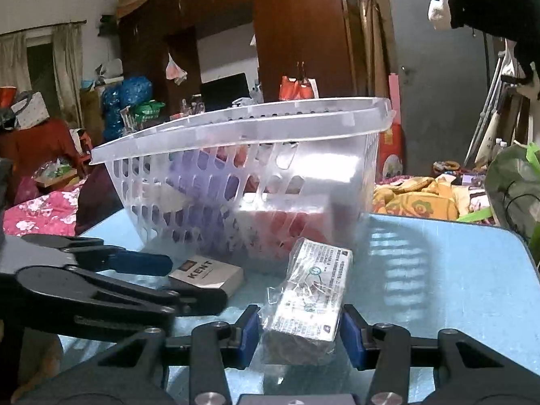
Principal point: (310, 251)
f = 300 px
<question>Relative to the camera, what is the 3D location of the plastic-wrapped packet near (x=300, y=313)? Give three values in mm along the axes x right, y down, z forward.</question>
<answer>(0, 31, 124)</answer>
